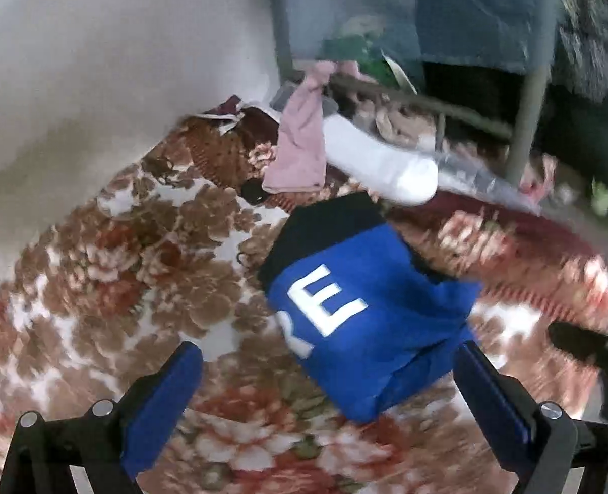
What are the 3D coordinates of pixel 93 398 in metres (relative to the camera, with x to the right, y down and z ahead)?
(-0.434, 0.297, 0.463)

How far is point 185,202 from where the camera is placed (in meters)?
0.812

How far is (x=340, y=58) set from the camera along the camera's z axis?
0.945 m

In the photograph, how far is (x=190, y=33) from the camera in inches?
29.63

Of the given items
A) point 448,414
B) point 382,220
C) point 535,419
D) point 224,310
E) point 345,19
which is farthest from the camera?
point 345,19

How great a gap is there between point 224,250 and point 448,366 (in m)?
0.529

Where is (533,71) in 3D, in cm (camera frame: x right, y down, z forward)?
(44.8, -36.2, 41.6)

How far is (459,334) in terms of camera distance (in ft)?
1.371

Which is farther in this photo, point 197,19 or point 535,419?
point 197,19

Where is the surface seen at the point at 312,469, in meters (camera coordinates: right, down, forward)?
(0.006, 0.313, 0.357)

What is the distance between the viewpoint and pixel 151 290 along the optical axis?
2.110 feet

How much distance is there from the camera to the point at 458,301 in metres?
0.399

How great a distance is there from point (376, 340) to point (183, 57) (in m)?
0.956

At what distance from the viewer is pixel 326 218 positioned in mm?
533

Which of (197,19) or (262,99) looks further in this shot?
(262,99)

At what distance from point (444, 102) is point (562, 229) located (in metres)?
0.432

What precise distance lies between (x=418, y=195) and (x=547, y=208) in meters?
1.496

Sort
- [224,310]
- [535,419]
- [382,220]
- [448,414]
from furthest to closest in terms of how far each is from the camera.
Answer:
[224,310], [382,220], [448,414], [535,419]

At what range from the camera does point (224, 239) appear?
0.726m

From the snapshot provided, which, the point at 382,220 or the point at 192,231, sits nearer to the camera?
the point at 382,220

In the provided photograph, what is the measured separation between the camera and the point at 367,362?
370 mm

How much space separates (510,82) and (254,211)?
696 mm

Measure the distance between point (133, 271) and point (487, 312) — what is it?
2.556 feet
